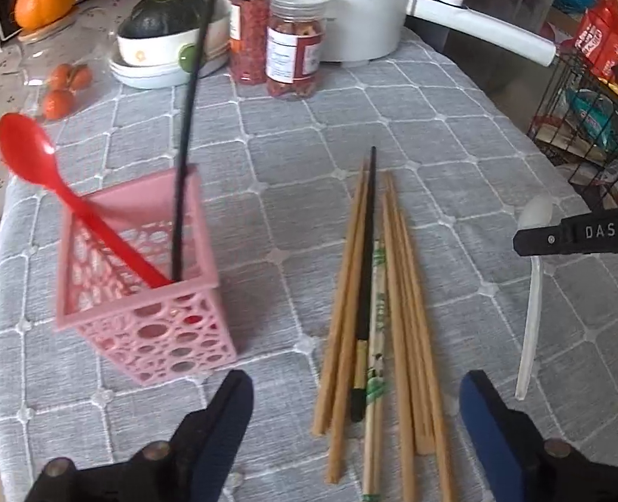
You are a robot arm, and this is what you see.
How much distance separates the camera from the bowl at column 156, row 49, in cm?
Estimated at 33.8 centimeters.
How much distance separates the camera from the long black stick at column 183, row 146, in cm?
Estimated at 16.7 centimeters.
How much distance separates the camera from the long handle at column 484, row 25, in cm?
Estimated at 36.9 centimeters.
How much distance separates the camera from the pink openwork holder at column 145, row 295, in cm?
Estimated at 13.6 centimeters.
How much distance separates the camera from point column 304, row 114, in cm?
Estimated at 36.8 centimeters.
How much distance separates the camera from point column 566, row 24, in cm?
Estimated at 164.7 centimeters.
